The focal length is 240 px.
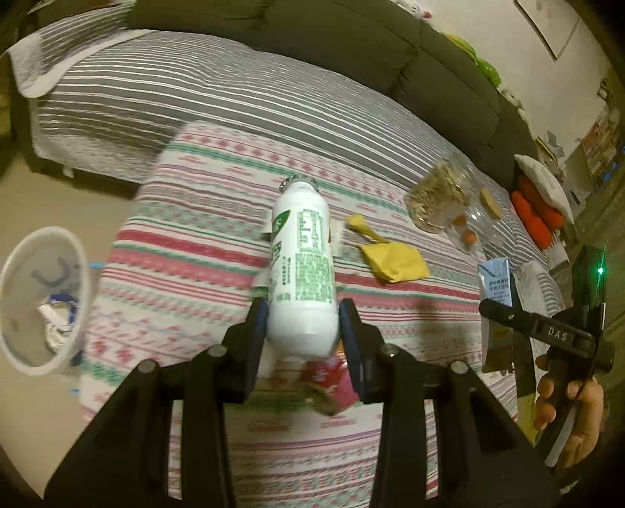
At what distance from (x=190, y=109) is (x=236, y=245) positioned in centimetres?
29.1

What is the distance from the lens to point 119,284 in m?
0.182

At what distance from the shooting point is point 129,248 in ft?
0.671

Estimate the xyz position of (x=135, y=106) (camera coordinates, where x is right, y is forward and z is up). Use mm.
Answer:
(-323, 319, 269)

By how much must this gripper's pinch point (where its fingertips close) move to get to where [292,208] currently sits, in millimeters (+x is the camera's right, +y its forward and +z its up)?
(-6, 7, 56)

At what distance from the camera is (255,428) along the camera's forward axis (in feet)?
0.538

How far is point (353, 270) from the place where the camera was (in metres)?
0.307

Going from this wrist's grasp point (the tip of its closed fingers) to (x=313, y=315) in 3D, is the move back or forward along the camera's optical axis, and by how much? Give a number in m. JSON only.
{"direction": "back", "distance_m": 0.026}

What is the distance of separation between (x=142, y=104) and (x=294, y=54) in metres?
0.584

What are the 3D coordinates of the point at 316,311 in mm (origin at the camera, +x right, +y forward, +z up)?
(6, 106, -30)

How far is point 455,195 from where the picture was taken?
352 mm

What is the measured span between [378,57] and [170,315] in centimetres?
96.7

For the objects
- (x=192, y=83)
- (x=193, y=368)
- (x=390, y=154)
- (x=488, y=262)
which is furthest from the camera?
(x=390, y=154)

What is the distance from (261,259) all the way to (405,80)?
0.912 meters

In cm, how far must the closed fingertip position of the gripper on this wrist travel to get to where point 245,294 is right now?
11.9

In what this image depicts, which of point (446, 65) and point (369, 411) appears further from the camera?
point (446, 65)

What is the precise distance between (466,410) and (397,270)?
29.3 cm

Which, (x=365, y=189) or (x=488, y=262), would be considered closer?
(x=488, y=262)

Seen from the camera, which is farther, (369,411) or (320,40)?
(320,40)

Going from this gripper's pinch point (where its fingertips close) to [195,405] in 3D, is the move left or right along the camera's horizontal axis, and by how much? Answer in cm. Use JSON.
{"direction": "left", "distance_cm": 3.0}

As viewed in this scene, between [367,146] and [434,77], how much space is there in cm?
67.7

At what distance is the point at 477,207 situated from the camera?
417 mm

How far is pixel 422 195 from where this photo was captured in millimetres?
415

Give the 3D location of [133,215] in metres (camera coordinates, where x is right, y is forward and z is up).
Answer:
(-0.198, 0.228, 0.036)

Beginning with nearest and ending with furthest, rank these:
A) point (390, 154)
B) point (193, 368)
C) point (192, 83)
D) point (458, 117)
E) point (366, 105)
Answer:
1. point (193, 368)
2. point (192, 83)
3. point (390, 154)
4. point (366, 105)
5. point (458, 117)

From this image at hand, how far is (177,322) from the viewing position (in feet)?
0.622

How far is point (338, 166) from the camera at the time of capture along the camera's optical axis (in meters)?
0.410
